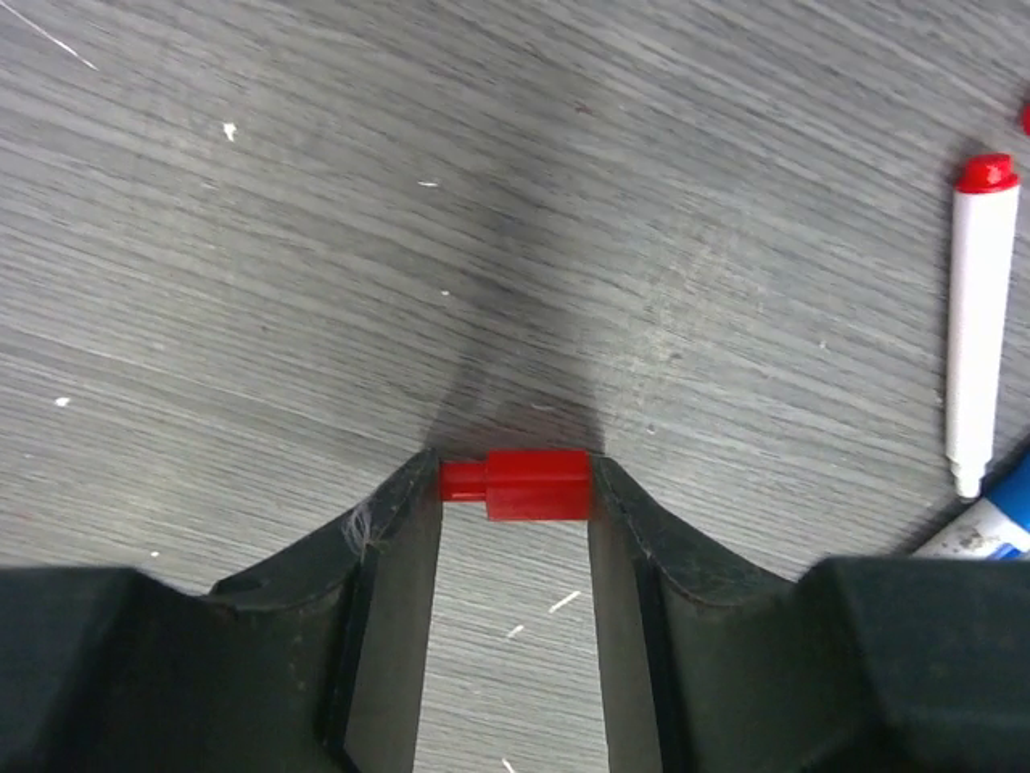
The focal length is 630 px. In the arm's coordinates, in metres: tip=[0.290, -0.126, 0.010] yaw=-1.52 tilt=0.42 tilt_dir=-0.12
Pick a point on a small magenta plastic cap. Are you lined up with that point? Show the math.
Small magenta plastic cap: at (520, 483)
Going straight down, the gripper lands at: (506, 461)
Gap right in the image ≈ 0.002 m
Gap up in the image ≈ 0.002 m
Image right, in the arm's axes = (cos(yaw), sin(yaw)) = (cos(-1.52), sin(-1.52)) = (0.051, -0.999)
Image up, in the arm's axes = (-sin(yaw), cos(yaw)) = (0.999, 0.051)
Move = gap right × image right + gap up × image up = 0.002 × (0.051, -0.999) + 0.002 × (0.999, 0.051) = (0.002, -0.002) m
Goal = tip + move = (0.290, -0.126) + (0.002, -0.002) = (0.292, -0.128) m
Distance to move = √(0.002² + (-0.002)²) = 0.003 m
Lined up (within 0.02 m)? 0.003 < 0.02, so yes
